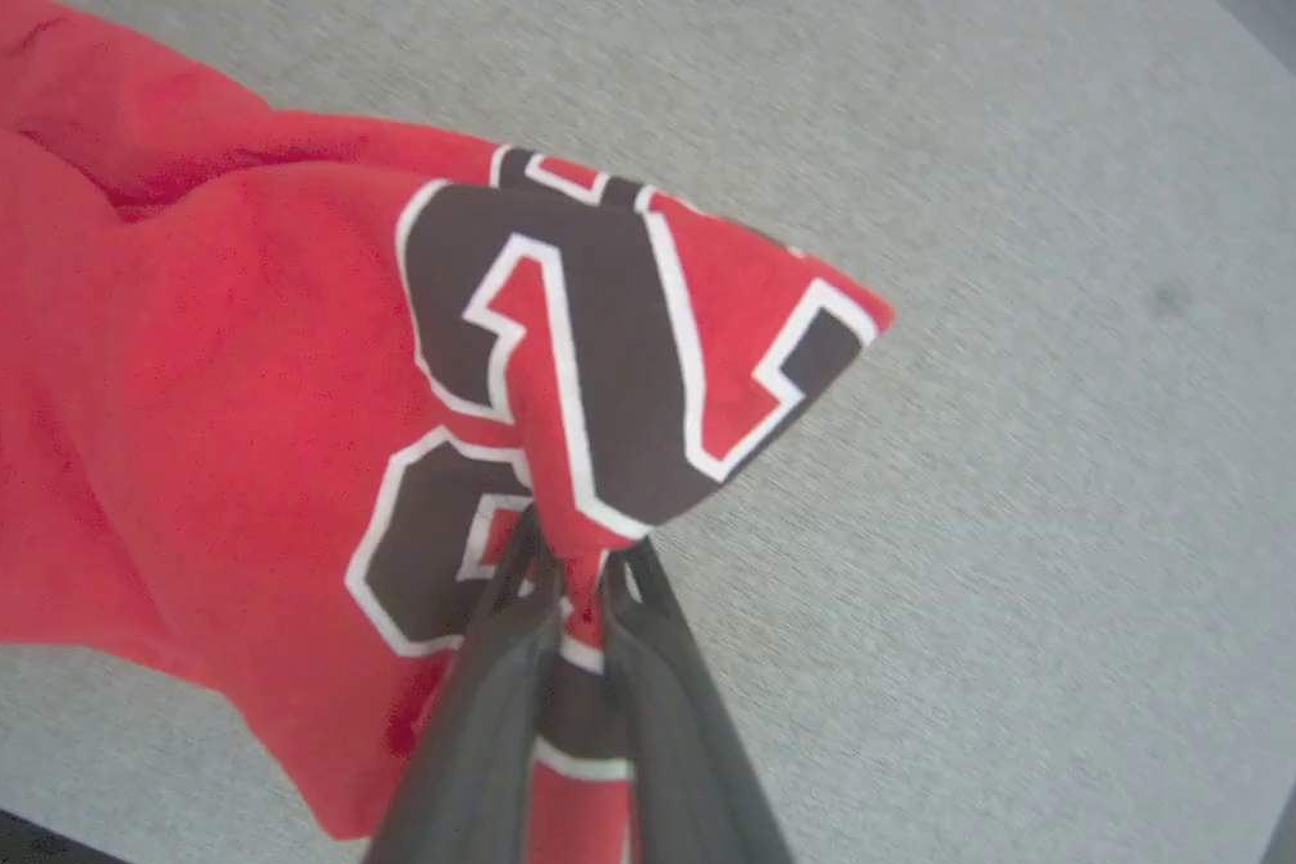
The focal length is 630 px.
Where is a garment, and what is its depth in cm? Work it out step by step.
Position in the image: (248, 384)
Opposite edges: (227, 697), (405, 124)
Span in the image = sqrt((405 - 227)^2 + (697 - 124)^2) = 600 px
True span: about 12.7 cm
Distance from the camera = focal length * true span / span in the image = 630 * 12.7 / 600 = 13.3 cm
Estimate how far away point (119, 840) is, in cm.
18.6
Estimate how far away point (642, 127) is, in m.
0.191
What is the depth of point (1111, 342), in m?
0.223
